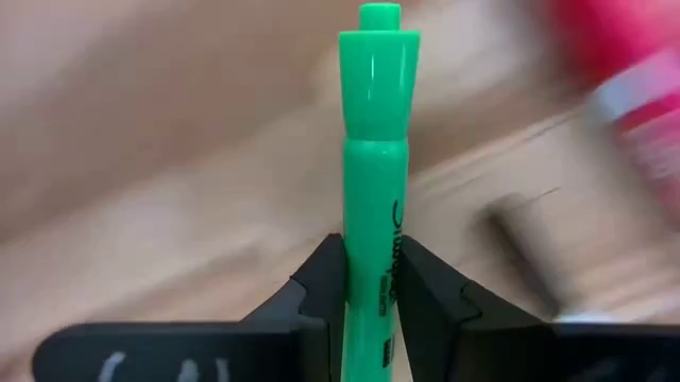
Checking pixel (551, 193) against pixel (369, 291), the farther from the camera turns out to be pixel (551, 193).
From the viewpoint of this photo, pixel (80, 200) is 11.1cm away.
Taking depth into account, pixel (369, 291) and the green highlighter at (373, 191) are 2.7cm apart.
Pixel (149, 117) appears at a camera distance of 10.3cm.
In this image, the depth of the green highlighter at (373, 191) is roughly 8.1cm.
